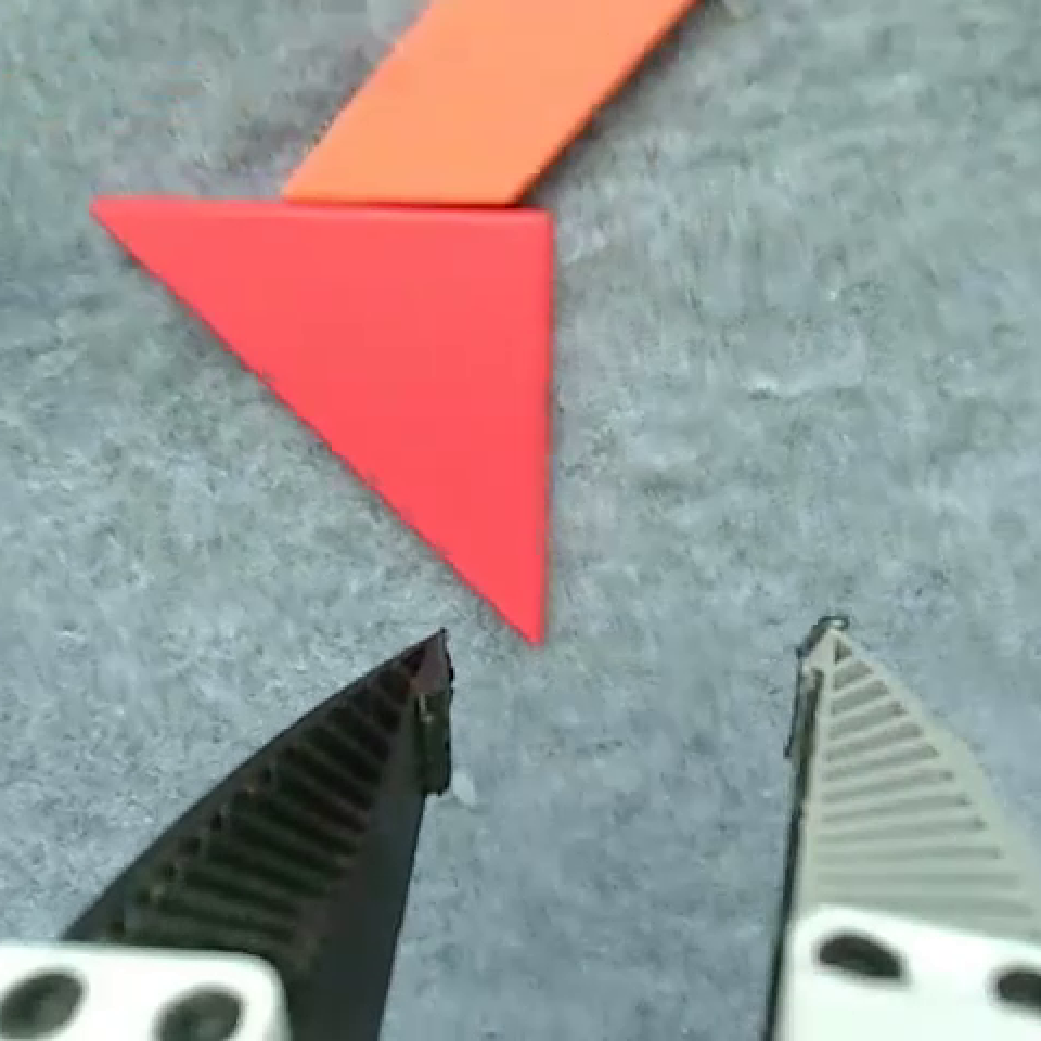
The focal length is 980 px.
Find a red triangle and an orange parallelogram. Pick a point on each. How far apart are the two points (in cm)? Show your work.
Red triangle: at (397, 324), depth ≈ 14.6 cm
Orange parallelogram: at (484, 92), depth ≈ 13.6 cm
Difference across the image ≈ 3.3 cm
Depth difference = 14.6 - 13.6 = 1.0 cm
Total distance = √(difference across the image² + depth difference²) = √(3.3² + 1.0²) = 3.4 cm
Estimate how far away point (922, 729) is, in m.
0.10
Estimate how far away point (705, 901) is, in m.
0.19
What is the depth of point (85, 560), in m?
0.17
